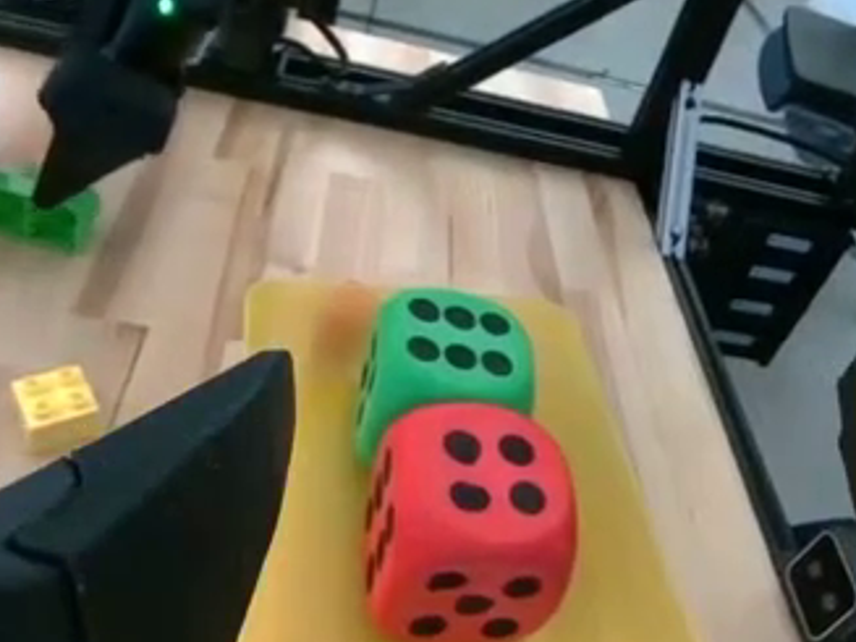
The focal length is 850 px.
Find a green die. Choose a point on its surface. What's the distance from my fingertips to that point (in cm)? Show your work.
Where the fingertips would meet: pixel (562, 381), depth ~ 11.0 cm
Green die: pixel (451, 341), depth ~ 42.5 cm
Forward = object depth - fingertip depth = 42.5 - 11.0 = 31.5 cm
Right of the fingertips ~ -2.6 cm
Down from the fingertips ~ 3.5 cm
Total distance = sqrt(forward**2 + right**2 + down**2) = sqrt(31.5**2 + (-2.6)**2 + 3.5**2) = 31.8 cm
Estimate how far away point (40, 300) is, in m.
0.480
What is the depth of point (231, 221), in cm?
58.1
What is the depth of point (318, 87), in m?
0.724
